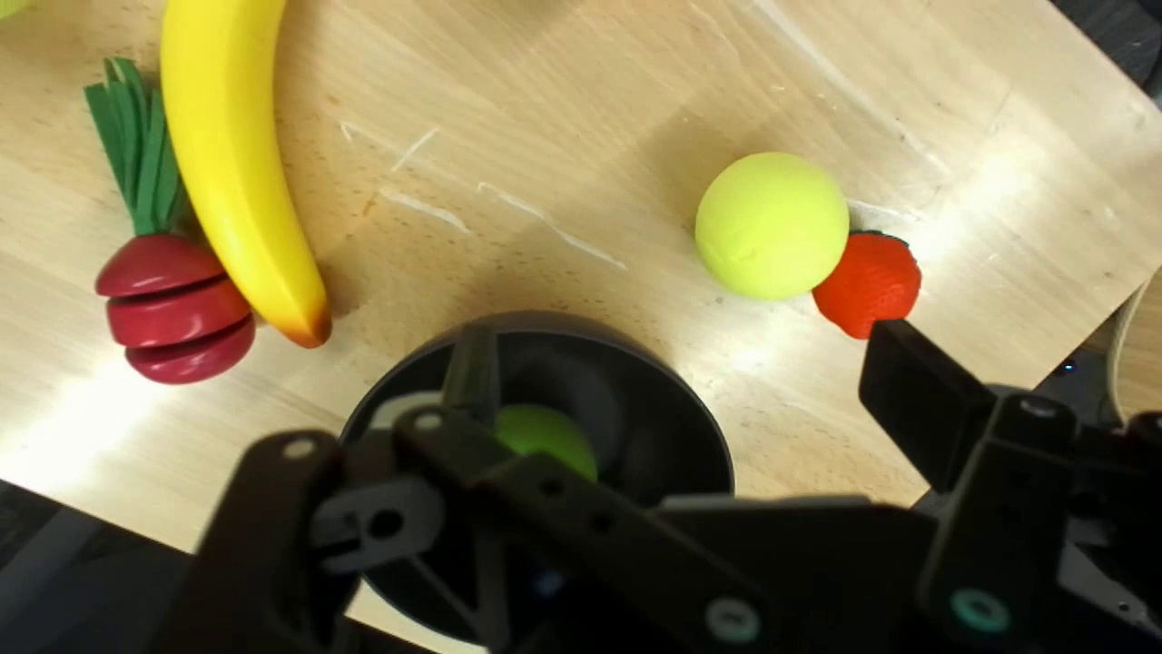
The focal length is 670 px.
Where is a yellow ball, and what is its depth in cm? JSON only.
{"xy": [772, 225], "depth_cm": 25.5}
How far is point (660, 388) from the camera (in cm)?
30.6
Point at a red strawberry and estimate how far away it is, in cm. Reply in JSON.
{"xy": [870, 282], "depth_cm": 28.3}
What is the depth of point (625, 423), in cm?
33.2
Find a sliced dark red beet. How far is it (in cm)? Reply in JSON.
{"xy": [178, 308], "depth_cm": 26.6}
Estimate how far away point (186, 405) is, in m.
0.336
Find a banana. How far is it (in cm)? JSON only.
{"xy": [227, 163], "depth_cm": 25.2}
